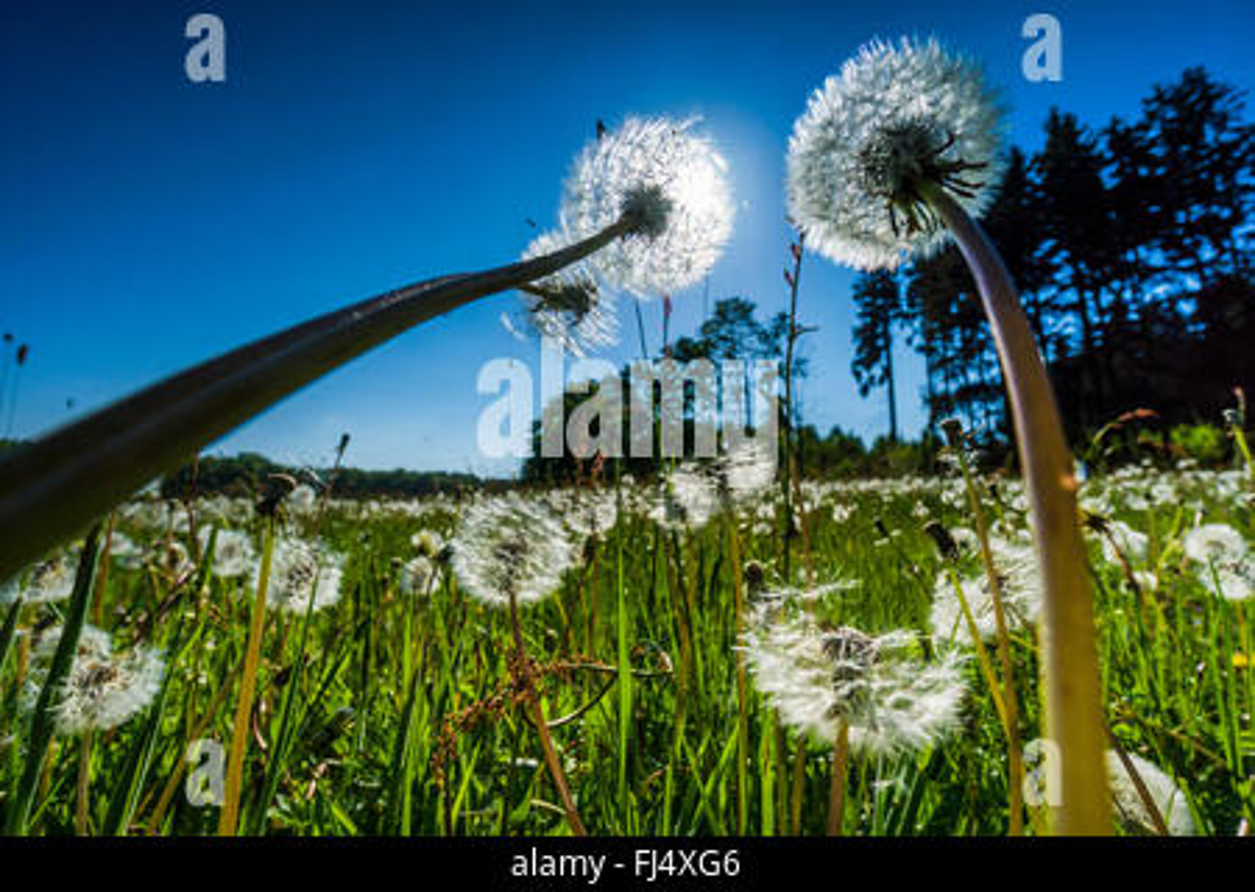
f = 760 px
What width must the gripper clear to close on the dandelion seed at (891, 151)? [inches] 1.7 inches.
